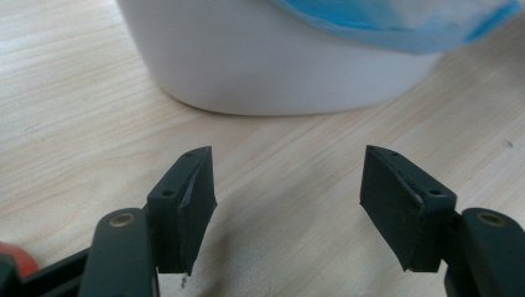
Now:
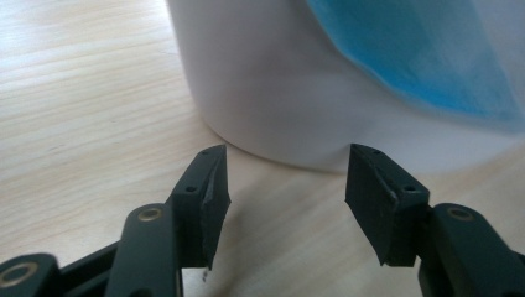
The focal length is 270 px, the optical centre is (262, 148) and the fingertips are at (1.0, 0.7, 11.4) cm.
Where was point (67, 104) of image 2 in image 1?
[37, 88]
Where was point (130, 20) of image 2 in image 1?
[90, 7]
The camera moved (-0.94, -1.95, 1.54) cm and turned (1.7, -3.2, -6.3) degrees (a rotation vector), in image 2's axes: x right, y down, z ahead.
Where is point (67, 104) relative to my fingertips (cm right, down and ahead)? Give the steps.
In image 1: (37, 88)
Lens distortion: small
With the camera's turn undone = (37, 88) rotated by (-1.7, 3.2, 6.3) degrees = (70, 76)
Shift in y = 76 − 104 = -28 px
Pixels from centre = 76 − 148 = -72 px
Depth = (focal length × move down − pixels from centre × move ahead) / shift = (270 × (-1.95) − (-72) × 1.54) / (-28) = (-526.5 − (-110.88)) / (-28) = -415.62 / (-28) = 14.8 cm
Right of the camera = (x − centre x) × depth / focal length = (67 − 262) × 14.8 / 270 = -10.7 cm
Down from the camera = (y − centre y) × depth / focal length = (104 − 148) × 14.8 / 270 = -2.4 cm
Offset = (right, down, depth) − fingertips = (-10.7, -2.4, 14.8) − (1.0, 0.7, 11.4) = (-11.7, -3.1, 3.4) cm
Between the fingers? no
